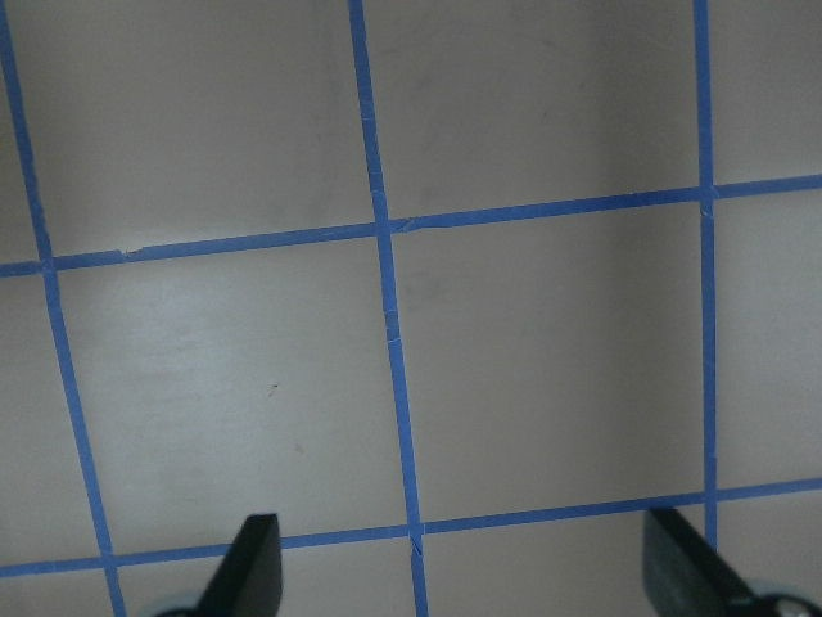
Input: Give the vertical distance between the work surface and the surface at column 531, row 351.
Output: 0 centimeters.
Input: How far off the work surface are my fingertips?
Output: 30 centimeters.
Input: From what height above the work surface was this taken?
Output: 45 centimeters.
